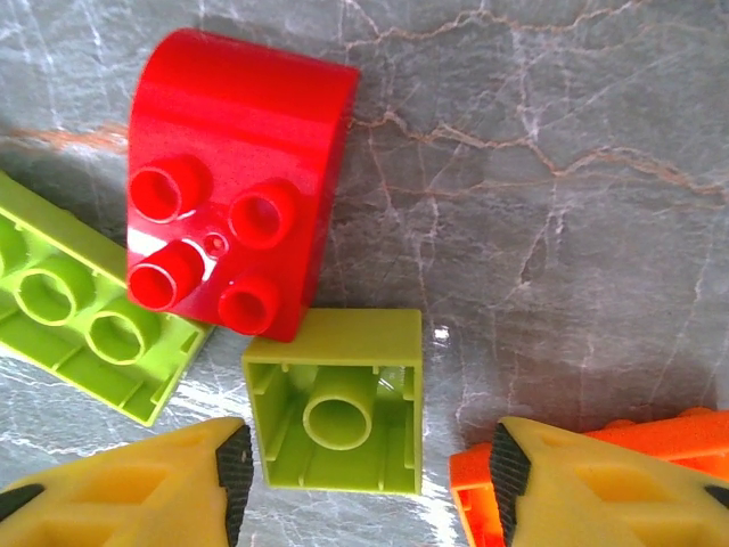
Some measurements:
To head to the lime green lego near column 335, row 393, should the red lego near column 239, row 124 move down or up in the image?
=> Down
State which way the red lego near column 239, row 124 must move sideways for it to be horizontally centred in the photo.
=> Right
